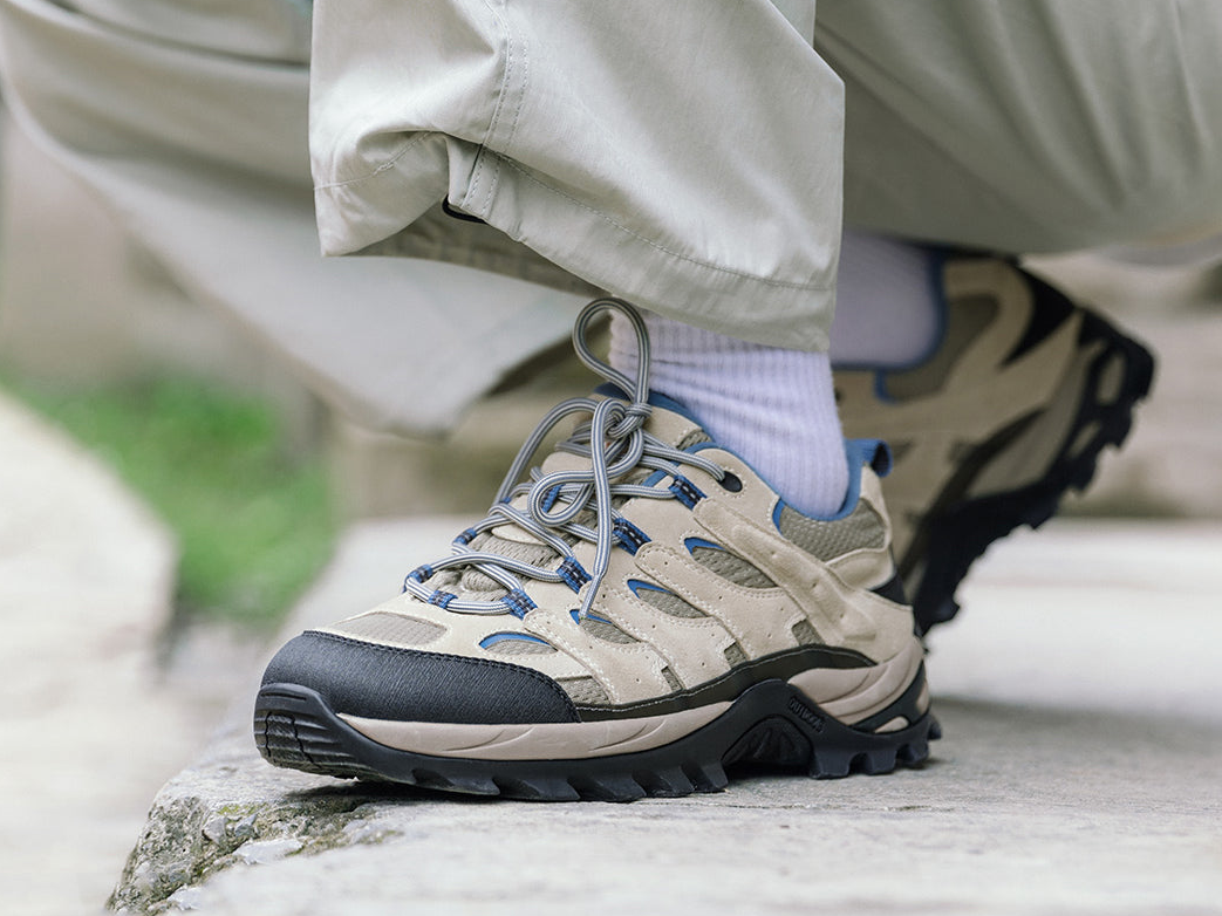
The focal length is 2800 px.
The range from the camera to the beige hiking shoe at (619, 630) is 45.0 in.
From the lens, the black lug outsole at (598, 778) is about 44.3 in away.
